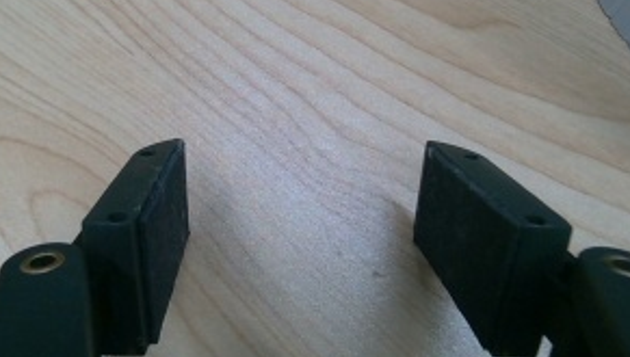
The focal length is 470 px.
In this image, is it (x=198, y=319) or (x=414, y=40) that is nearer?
(x=198, y=319)

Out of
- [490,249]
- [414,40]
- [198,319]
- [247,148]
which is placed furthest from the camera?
[414,40]

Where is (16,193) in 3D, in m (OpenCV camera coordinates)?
(-0.071, 0.004, 0.105)

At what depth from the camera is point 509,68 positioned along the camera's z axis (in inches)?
5.39

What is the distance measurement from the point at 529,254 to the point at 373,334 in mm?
40

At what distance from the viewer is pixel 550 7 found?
15.0cm

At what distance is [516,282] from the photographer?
0.071 m

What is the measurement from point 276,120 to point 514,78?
0.067 m

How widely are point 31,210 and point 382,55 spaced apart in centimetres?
10.0

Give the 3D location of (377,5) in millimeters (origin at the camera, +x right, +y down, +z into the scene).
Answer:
(19, -53, 144)

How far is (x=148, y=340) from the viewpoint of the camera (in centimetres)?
6.9

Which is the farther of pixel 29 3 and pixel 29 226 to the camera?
pixel 29 3

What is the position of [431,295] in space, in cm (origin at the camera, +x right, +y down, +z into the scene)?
(2.4, 2.5, 10.4)

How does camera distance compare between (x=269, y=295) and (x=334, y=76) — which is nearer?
(x=269, y=295)

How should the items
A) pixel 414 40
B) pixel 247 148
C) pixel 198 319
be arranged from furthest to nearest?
1. pixel 414 40
2. pixel 247 148
3. pixel 198 319

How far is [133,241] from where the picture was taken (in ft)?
0.209

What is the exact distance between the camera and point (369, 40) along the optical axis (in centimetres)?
13.7

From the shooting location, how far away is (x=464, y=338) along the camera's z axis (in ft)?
0.332

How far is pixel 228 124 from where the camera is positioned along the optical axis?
0.120m

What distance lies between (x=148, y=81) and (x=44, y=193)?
40 millimetres

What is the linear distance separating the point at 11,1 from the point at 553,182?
6.33 inches

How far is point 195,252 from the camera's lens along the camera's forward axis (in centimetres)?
10.3

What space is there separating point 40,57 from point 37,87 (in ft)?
0.036
